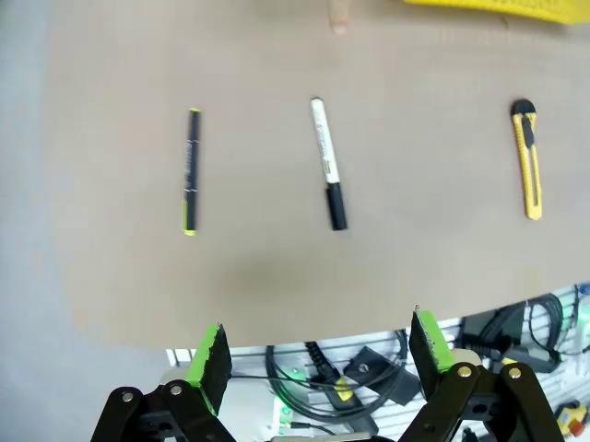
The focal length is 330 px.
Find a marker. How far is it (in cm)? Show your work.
Position in the image: (324, 140)
Edges: (318, 98), (340, 229)
Span in pixels = sqrt((340 - 318)^2 + (229 - 98)^2) = 133 px
Physical span ≈ 13.7 cm
Distance = focal length * physical span / span in pixels = 330 * 13.7 / 133 = 34.0 cm
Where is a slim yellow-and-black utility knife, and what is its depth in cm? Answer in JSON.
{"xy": [523, 110], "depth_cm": 30.8}
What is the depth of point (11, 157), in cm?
113.0
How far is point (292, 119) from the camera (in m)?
0.33
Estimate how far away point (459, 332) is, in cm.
50.8
